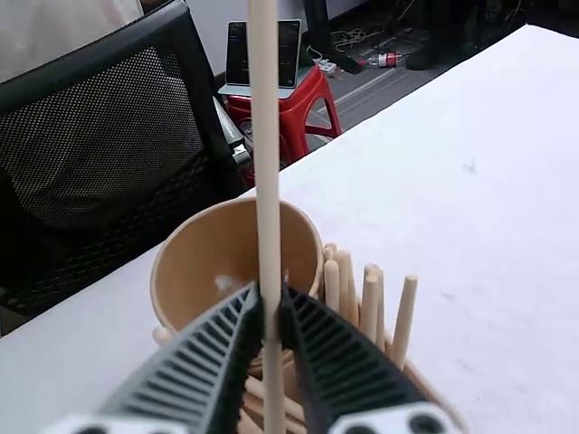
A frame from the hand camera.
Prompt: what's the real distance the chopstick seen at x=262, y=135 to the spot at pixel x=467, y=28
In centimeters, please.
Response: 197.1 cm

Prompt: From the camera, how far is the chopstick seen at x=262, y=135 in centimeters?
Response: 11.3 cm

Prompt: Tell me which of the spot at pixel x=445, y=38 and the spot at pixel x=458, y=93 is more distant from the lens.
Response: the spot at pixel x=445, y=38

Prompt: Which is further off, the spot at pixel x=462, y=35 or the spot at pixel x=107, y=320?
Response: the spot at pixel x=462, y=35

